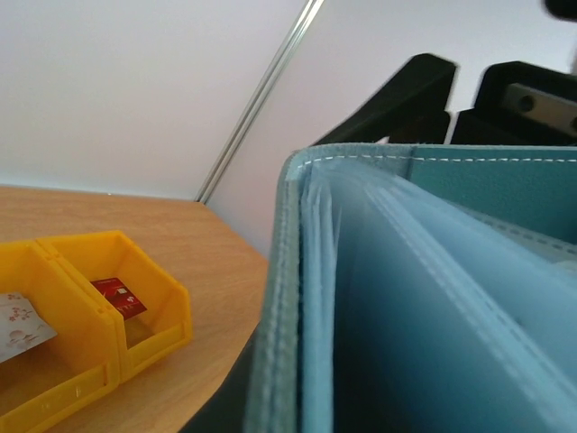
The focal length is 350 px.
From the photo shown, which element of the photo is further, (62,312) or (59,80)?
(59,80)

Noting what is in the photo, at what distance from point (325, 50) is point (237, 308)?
666 mm

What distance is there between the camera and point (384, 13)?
826 mm

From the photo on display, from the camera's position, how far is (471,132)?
0.479 feet

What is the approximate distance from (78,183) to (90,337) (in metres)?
0.461

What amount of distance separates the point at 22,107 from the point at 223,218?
1.797 ft

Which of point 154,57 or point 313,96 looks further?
point 313,96

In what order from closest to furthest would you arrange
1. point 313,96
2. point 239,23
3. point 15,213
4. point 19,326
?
1. point 19,326
2. point 15,213
3. point 239,23
4. point 313,96

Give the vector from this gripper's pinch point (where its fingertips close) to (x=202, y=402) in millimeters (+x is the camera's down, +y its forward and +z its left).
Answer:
(192, 323, 100)

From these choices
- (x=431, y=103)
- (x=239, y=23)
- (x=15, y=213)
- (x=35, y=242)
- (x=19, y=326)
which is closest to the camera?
(x=431, y=103)

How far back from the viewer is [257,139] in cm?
97.5

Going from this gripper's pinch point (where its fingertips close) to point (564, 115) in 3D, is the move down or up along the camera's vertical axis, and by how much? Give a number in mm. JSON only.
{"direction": "up", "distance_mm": 68}

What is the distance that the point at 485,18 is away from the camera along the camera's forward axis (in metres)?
0.727

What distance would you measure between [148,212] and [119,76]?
0.280m

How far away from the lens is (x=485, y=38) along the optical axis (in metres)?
0.726

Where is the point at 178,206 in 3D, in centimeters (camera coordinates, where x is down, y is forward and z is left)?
(-2.0, 89.6, 27.1)

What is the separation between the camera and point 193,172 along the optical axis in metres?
0.956

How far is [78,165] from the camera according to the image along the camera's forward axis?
2.251ft

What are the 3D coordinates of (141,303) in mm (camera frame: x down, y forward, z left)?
(120, 470, 192)

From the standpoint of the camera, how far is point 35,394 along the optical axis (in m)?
0.322

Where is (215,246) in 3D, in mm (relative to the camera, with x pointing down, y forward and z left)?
(75, 808, 159)

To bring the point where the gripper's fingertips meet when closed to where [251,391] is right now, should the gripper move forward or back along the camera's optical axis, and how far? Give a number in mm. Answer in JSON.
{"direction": "back", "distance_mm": 36}

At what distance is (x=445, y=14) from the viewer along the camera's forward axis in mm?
763

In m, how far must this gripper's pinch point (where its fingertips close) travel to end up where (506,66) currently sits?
0.129

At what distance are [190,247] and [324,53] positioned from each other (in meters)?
0.586

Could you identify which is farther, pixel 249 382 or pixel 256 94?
pixel 256 94

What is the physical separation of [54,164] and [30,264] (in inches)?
13.68
